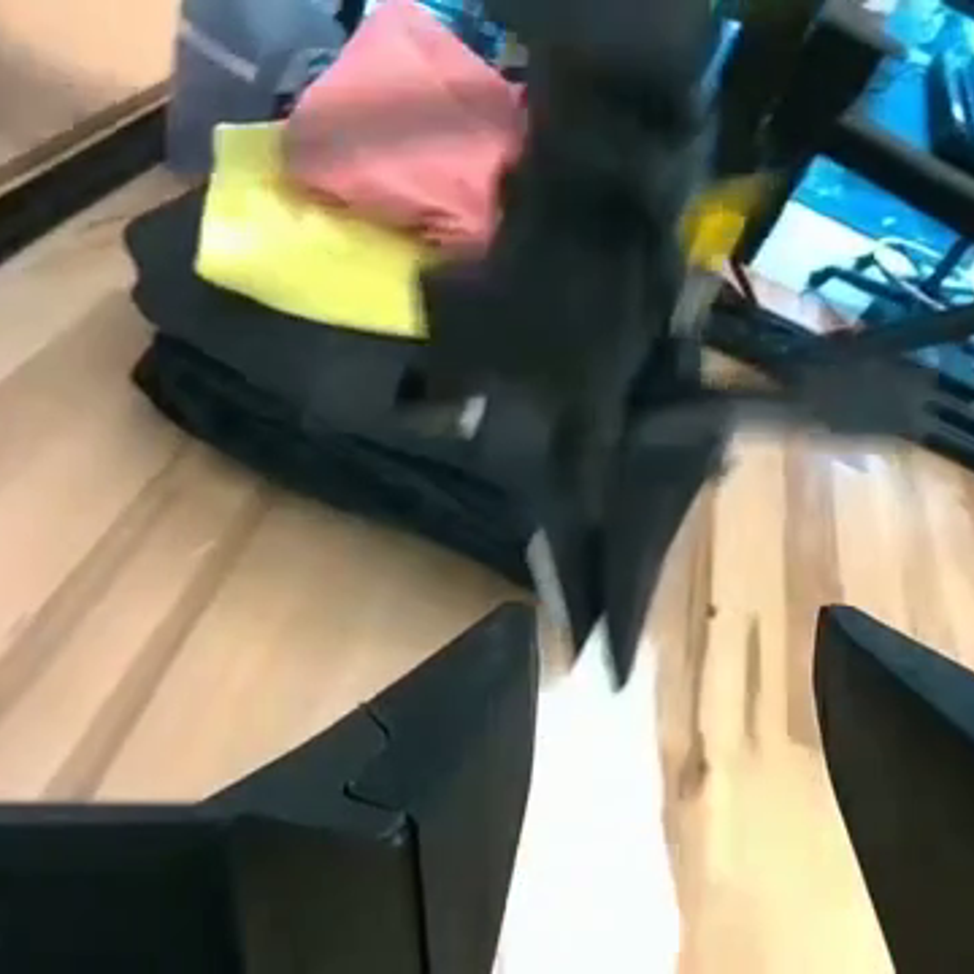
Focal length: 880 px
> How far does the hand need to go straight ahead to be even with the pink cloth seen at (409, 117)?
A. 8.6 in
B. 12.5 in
B. 12.5 in
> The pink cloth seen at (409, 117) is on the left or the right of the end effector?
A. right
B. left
B. left
